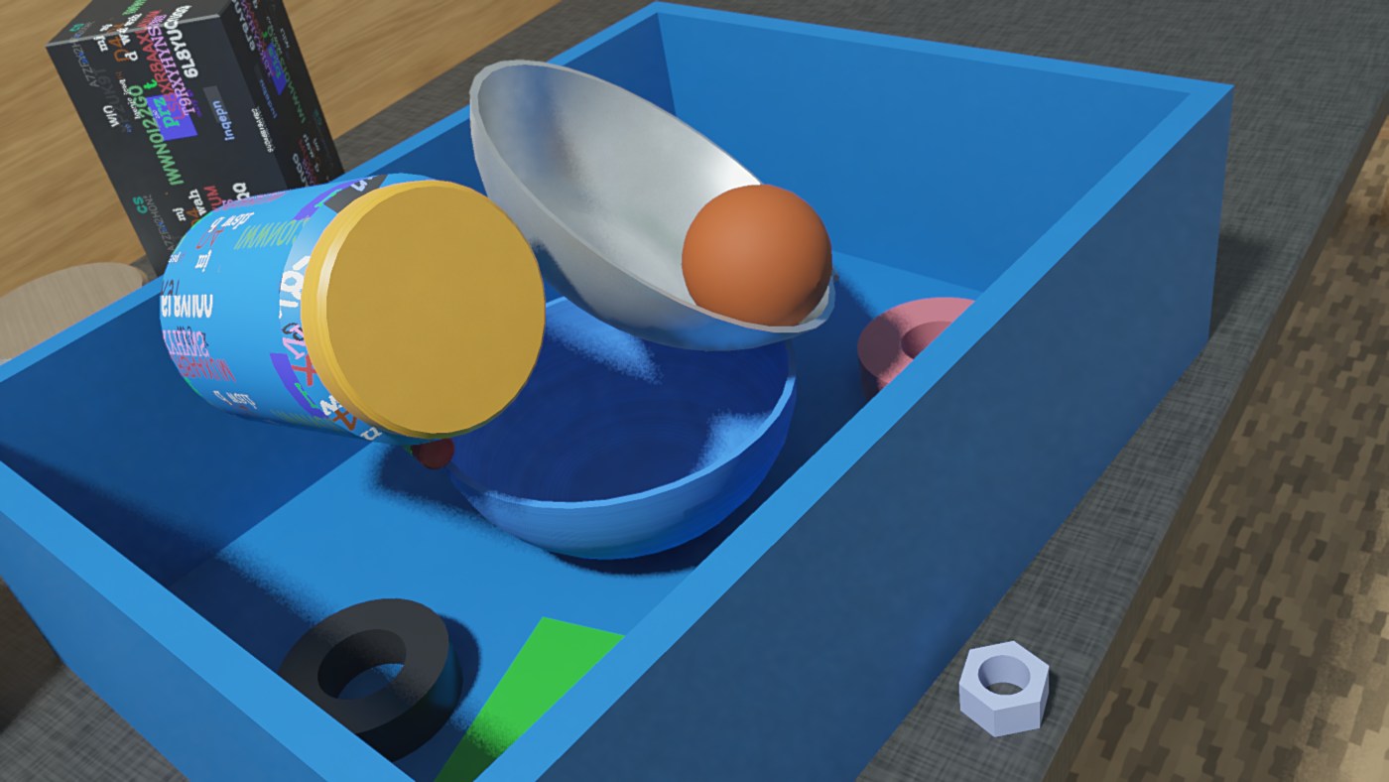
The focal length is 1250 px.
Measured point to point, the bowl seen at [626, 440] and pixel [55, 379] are 22.4 centimetres apart.
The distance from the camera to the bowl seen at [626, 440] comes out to 54.3 centimetres.
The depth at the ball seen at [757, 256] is 44.2 centimetres.
